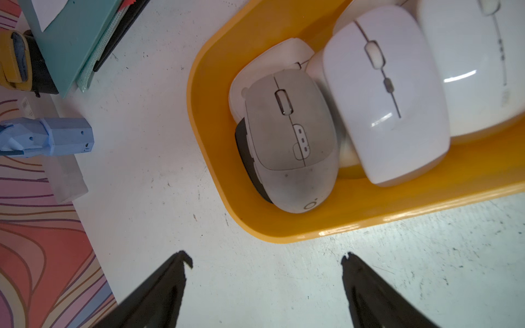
### up or down in the picture so the gripper points at the storage box at (x=480, y=172)
up

### Must the end effector translate rightward to align with the domed white mouse at (x=473, y=31)? Answer yes or no.
yes

### how far do I still have to push forward to be even with the domed white mouse at (x=473, y=31)
Use centimeters. Just the number.
5.5

### If the end effector travels 1.8 cm straight along where it's pointed, does it stop short of the storage box at (x=480, y=172)? Answer yes or no.
yes

### If the gripper were to line up with the storage box at (x=480, y=172), would it shift left or right?
right

